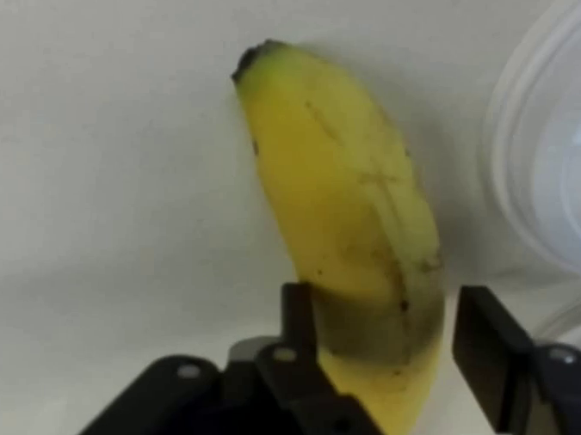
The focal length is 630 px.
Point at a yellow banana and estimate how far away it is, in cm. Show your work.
Location: (346, 191)
Edges: (290, 255), (430, 210)
Apparent span = sqrt((430 - 290)^2 + (255 - 210)^2) = 147 px
Real span: about 3.7 cm
Distance from the camera = focal length * real span / apparent span = 630 * 3.7 / 147 = 15.9 cm
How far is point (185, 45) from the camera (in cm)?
15.4
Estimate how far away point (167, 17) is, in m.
0.15
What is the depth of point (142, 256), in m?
0.19
